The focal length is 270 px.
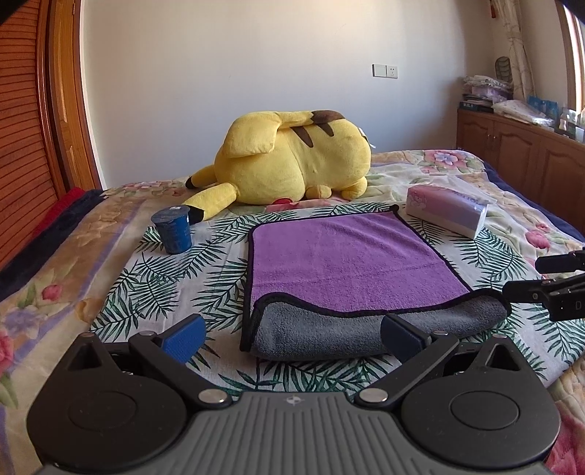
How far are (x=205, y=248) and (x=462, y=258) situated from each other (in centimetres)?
41.7

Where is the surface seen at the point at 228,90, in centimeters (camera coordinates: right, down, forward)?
(-38.7, -93.8, 133.3)

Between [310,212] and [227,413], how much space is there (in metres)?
0.494

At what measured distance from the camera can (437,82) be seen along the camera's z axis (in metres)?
1.368

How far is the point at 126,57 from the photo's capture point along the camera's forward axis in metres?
1.080

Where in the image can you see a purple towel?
(340, 255)

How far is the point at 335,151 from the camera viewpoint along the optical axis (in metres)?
0.600

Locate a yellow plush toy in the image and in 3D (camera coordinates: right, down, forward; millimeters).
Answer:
(292, 160), at (-7, -210, 597)

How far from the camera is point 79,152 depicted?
1180 millimetres

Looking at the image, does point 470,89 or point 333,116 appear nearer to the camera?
point 333,116

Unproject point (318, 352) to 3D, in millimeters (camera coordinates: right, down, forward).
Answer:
(20, 88, 230)

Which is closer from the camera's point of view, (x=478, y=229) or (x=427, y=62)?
(x=478, y=229)

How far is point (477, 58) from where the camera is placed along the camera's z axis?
48.76 inches

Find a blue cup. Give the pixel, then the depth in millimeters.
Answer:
[173,228], 402 millimeters

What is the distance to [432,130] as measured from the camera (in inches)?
61.17

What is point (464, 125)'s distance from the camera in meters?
1.449

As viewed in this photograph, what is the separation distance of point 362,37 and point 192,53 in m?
1.006

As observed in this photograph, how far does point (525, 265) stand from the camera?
339mm

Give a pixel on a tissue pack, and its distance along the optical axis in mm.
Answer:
(446, 208), 437 mm

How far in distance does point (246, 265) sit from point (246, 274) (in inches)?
0.64

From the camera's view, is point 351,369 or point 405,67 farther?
point 405,67
